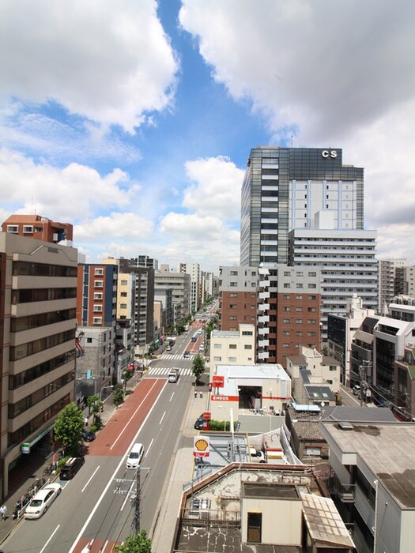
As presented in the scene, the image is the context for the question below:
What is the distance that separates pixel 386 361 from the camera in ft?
160

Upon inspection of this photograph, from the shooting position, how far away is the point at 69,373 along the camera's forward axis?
3681 cm

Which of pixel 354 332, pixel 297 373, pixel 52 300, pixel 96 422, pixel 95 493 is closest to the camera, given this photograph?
pixel 95 493

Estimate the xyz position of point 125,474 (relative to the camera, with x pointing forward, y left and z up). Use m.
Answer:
(29.17, 7.36, -17.74)

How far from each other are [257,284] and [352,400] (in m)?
24.4

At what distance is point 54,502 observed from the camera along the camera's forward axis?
2505cm

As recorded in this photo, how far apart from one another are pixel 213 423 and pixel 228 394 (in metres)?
3.60

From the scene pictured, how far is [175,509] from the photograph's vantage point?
24484 mm

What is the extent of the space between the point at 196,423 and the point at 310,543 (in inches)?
1200

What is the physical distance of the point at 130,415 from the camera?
4369 centimetres

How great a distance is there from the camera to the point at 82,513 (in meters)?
23.7

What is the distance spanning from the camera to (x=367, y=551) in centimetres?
1404

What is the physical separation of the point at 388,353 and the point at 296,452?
2638 centimetres

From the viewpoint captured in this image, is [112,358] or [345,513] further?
[112,358]

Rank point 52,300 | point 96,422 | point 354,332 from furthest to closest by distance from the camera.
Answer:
point 354,332
point 96,422
point 52,300

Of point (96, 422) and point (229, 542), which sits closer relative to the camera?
point (229, 542)

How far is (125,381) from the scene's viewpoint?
2179 inches

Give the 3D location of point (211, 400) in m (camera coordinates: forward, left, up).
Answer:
(38.31, -0.46, -14.55)

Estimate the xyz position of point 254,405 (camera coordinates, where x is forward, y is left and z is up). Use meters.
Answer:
(42.88, -6.14, -17.02)

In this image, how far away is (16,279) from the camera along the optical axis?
27.0m

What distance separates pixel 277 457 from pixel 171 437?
16.6 meters

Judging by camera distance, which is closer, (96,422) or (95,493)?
(95,493)

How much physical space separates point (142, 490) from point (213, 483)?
1434 cm
